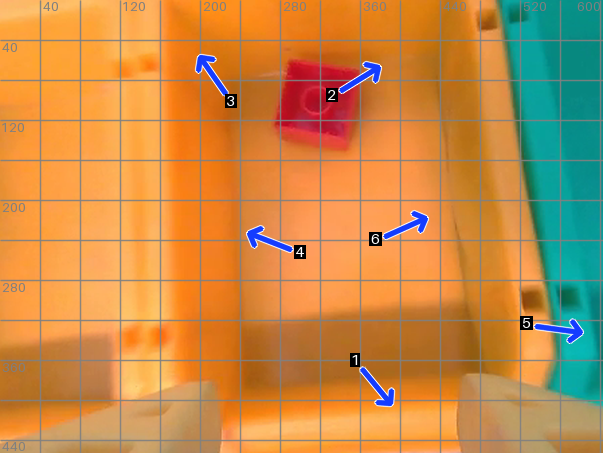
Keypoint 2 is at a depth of 0.239 m.
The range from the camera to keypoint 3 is 0.206 m.
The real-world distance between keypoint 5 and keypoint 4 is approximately 0.143 m.
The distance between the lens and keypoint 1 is 0.186 m.
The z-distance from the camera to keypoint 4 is 0.241 m.
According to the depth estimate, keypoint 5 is 0.146 m from the camera.
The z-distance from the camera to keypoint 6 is 0.231 m.
